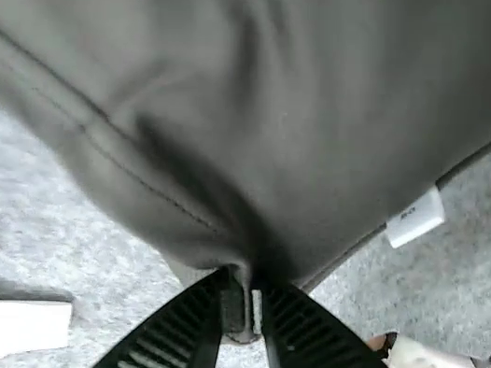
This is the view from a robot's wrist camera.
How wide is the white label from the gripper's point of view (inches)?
0.5 inches.

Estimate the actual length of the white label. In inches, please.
1.0 inches.

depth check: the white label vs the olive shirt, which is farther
The white label.

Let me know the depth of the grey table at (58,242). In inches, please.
6.8 inches.

